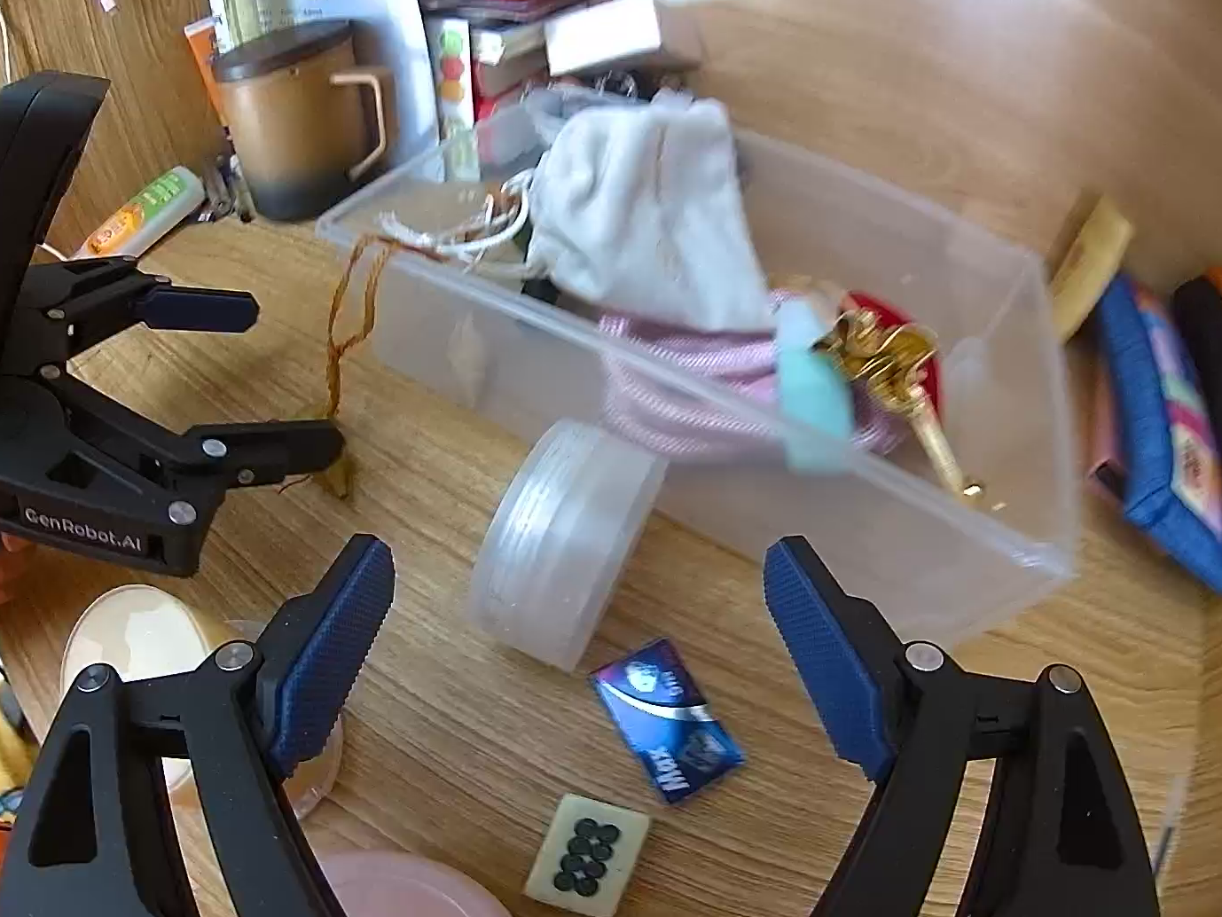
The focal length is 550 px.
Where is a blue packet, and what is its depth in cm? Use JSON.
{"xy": [668, 717], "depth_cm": 13.9}
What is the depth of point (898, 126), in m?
0.266
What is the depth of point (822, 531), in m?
0.142
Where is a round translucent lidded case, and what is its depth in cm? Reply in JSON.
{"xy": [567, 549], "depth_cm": 12.6}
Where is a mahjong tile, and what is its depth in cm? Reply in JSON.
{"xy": [584, 856], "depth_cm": 10.5}
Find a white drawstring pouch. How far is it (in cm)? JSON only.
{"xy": [646, 212], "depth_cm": 19.4}
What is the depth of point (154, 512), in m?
0.099
